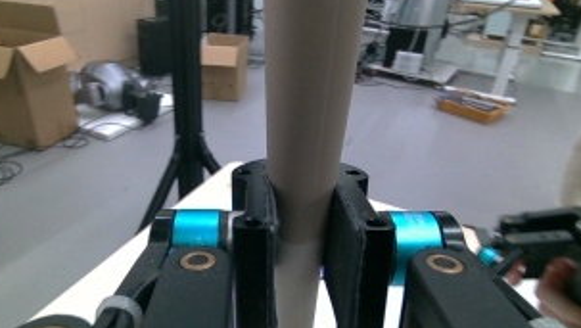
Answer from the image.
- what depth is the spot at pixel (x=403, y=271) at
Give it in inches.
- about 3 inches
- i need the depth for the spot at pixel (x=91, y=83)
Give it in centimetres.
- about 230 centimetres
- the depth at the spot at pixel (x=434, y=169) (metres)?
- about 2.22 metres
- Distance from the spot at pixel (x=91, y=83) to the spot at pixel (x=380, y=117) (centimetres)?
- about 180 centimetres
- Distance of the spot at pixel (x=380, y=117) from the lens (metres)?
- about 2.80 metres
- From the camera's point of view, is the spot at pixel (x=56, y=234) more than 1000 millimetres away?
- yes
